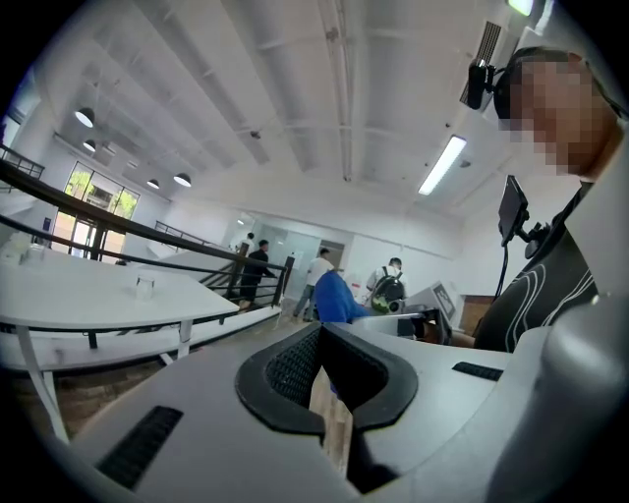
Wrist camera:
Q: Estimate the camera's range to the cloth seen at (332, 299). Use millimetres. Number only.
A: 171
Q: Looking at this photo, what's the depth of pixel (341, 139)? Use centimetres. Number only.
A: 226.3
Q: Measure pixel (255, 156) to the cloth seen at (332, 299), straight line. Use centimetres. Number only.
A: 454.6
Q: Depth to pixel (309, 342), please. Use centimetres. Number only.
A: 8.9
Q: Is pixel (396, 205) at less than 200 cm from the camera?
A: no
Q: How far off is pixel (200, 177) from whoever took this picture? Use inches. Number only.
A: 167.0
